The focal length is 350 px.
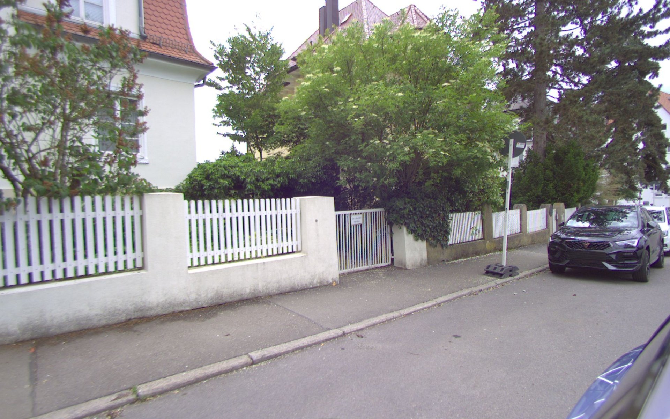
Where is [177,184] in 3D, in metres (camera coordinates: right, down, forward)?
(-4.62, -0.61, 10.46)

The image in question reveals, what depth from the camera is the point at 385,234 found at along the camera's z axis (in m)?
8.34

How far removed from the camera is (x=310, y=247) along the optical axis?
6304mm

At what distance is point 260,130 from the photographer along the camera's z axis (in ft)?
44.2

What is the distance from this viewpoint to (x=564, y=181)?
1651cm

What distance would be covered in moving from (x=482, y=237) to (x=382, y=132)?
180 inches

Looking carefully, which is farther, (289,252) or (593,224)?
(593,224)

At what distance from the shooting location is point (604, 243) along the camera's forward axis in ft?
24.2

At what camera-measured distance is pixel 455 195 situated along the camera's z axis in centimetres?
993

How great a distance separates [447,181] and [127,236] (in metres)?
7.97

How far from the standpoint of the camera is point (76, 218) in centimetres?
419

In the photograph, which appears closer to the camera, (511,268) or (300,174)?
(511,268)

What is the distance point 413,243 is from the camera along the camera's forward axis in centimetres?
835

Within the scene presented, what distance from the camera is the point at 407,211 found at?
7.95m

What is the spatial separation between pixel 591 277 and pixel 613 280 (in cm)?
38

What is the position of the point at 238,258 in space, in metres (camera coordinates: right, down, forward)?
(-1.67, 0.92, 6.29)

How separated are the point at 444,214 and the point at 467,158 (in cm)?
157

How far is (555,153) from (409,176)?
13.0 m

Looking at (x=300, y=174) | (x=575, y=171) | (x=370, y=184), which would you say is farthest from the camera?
(x=575, y=171)

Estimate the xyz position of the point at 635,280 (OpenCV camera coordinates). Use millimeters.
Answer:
(6438, 1523, 7311)

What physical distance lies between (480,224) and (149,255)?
932cm

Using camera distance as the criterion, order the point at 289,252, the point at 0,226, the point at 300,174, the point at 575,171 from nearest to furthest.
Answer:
the point at 0,226 → the point at 289,252 → the point at 300,174 → the point at 575,171
